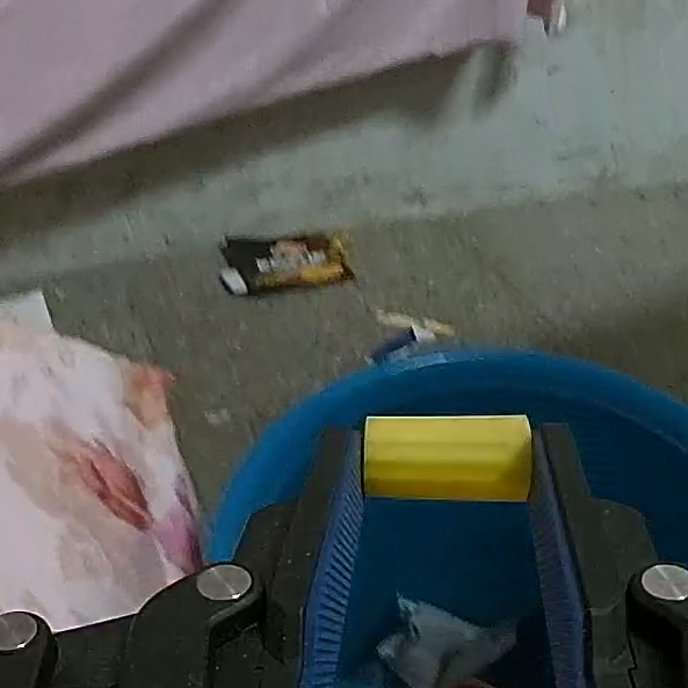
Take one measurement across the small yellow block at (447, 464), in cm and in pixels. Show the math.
Physical size: about 1.5 cm
Endpoints: (447, 417), (447, 501)
Apparent size = 501 - 417 = 84 px
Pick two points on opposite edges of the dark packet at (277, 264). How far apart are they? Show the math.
Physical size: about 21.9 cm
Endpoints: (220, 266), (350, 263)
Apparent size = sqrt((350 - 220)^2 + (266 - 263)^2) = 130 px
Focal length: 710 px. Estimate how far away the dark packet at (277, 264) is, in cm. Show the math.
Depth = focal length * physical size / apparent size = 710 * 21.9 / 130 = 119.6 cm
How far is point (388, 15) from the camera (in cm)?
100.3
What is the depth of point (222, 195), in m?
1.131
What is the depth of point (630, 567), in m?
0.079
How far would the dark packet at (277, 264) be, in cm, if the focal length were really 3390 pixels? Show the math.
Depth = focal length * physical size / apparent size = 3390 * 21.9 / 130 = 571.1 cm
